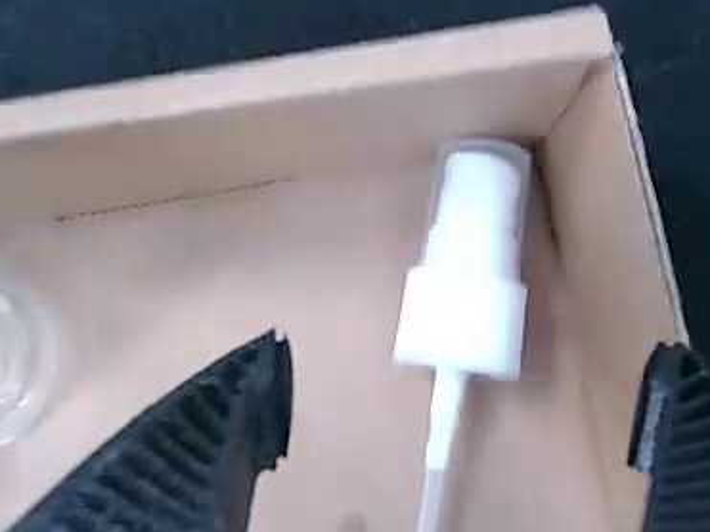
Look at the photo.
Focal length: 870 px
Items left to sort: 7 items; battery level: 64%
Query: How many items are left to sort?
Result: There are 7 items left to sort.
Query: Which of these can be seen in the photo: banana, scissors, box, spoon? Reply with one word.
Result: Box
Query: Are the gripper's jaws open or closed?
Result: Wide open
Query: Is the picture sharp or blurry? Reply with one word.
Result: Blurry
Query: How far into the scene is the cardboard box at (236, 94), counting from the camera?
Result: Maybe 13.9 centimetres.
